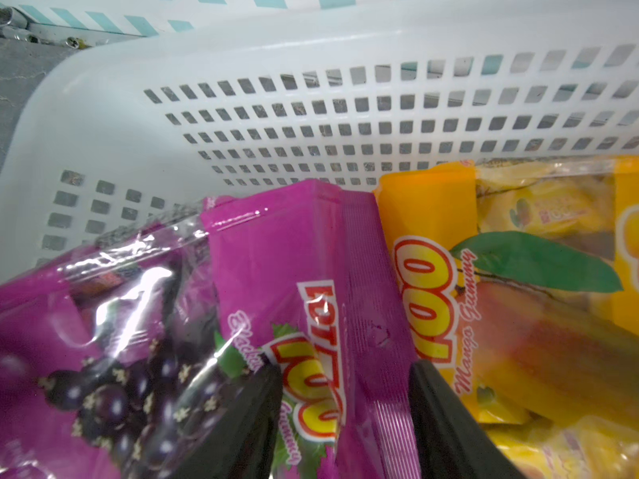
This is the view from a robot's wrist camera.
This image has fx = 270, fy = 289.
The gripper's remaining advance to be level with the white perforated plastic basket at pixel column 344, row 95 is 8.5 centimeters.
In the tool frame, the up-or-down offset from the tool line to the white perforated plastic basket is 8.5 centimeters up.
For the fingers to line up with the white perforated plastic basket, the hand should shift 0.2 centimeters left.
